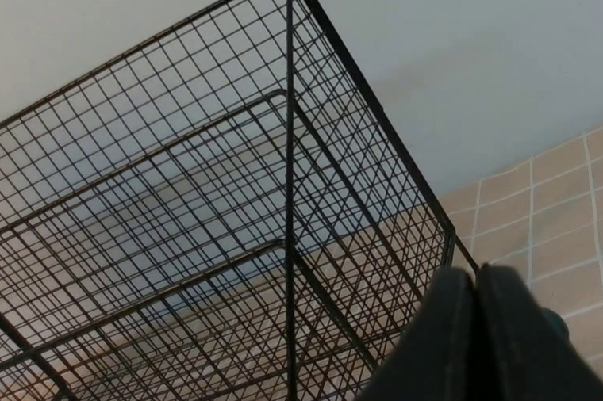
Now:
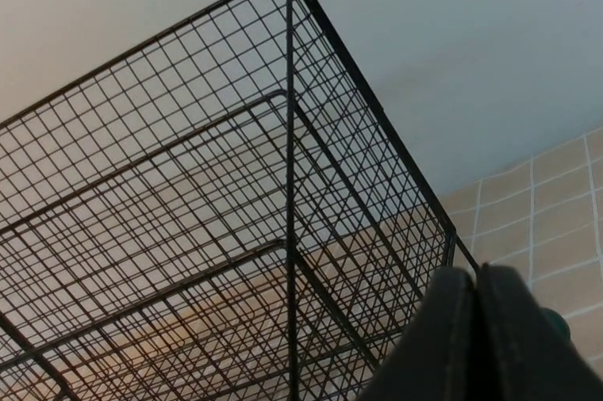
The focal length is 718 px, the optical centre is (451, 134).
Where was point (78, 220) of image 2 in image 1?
[78, 220]
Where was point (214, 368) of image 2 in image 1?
[213, 369]
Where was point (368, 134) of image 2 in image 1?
[368, 134]
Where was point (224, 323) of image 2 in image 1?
[223, 323]
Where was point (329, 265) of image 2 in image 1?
[328, 265]
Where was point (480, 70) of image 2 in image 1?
[479, 70]
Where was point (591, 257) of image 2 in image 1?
[590, 257]
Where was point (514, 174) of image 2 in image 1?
[514, 174]
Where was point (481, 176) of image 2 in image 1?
[480, 176]
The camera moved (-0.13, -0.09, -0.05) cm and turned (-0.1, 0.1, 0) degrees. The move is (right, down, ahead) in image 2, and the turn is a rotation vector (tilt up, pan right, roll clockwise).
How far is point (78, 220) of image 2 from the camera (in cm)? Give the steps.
Match in image 1: (78, 220)
Lens distortion: small
With the camera's turn undone = (78, 220) rotated by (0.1, -0.1, 0) degrees = (76, 219)
Shift in x = 76 - 78 = -2 px, too small to triangulate
Depth ≈ 66.6 cm
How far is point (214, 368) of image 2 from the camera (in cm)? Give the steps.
Match in image 1: (213, 369)
Lens distortion: small
With the camera's turn undone = (213, 369) rotated by (0.1, -0.1, 0) degrees = (212, 368)
Shift in x = 212 - 214 = -2 px, too small to triangulate
Depth ≈ 58.7 cm
